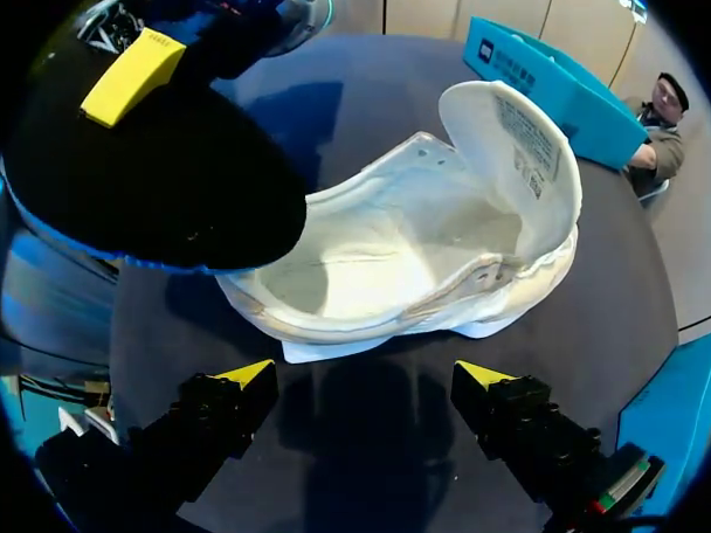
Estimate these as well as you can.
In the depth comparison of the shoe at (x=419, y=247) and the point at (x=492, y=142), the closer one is the point at (x=492, y=142).
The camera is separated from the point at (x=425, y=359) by 18 centimetres.
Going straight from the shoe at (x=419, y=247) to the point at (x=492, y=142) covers 10 centimetres.
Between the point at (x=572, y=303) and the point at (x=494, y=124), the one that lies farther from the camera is the point at (x=572, y=303).
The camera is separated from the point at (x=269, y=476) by 14 centimetres.
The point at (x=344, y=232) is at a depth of 16 centimetres.
